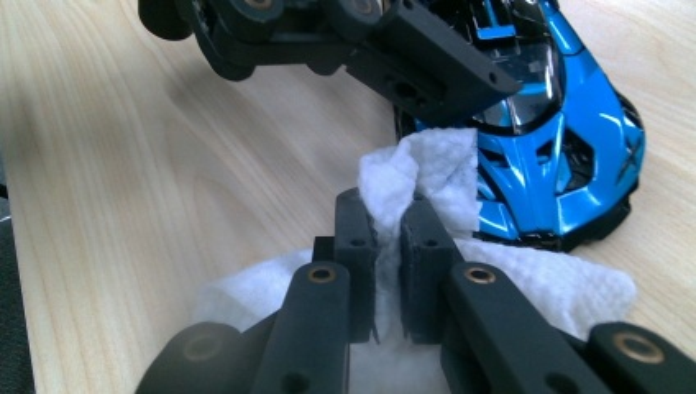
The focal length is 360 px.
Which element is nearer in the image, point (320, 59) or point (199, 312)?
point (320, 59)

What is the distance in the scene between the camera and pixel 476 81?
8.5cm

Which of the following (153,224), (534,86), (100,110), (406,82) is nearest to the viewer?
(406,82)

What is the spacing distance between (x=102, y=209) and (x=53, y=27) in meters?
0.164

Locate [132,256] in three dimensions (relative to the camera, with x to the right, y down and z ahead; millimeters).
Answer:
(-77, 22, 127)

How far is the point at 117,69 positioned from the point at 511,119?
0.642 feet

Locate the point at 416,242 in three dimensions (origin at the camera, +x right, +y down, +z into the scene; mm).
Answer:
(13, 9, 69)

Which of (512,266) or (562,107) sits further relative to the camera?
(562,107)

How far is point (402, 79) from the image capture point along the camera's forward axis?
8.9 centimetres

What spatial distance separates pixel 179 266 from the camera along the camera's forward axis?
0.122 meters

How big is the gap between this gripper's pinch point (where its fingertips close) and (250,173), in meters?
0.056

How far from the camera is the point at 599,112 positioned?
103 millimetres

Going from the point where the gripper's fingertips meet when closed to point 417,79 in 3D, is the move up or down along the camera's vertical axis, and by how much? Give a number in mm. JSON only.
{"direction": "up", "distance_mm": 36}

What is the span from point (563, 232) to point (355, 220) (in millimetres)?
59

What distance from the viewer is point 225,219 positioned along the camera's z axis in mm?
129

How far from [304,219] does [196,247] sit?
0.039 meters

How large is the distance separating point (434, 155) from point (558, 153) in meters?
0.040

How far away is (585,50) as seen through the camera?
0.382 feet

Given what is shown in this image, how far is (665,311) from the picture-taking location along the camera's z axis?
0.095 meters

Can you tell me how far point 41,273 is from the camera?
0.422 ft

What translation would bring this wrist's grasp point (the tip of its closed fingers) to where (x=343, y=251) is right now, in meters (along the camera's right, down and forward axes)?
(-0.010, 0.004, -0.044)

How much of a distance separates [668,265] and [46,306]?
19.7 centimetres

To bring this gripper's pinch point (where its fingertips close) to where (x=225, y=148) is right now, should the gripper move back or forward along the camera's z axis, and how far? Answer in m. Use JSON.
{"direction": "forward", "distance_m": 0.035}

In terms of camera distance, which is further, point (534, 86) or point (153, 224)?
point (153, 224)

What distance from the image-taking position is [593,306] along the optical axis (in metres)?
0.081

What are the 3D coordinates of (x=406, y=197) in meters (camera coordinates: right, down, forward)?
(0.014, 0.000, 0.083)

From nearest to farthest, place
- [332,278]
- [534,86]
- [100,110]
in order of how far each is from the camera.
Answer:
[332,278] → [534,86] → [100,110]
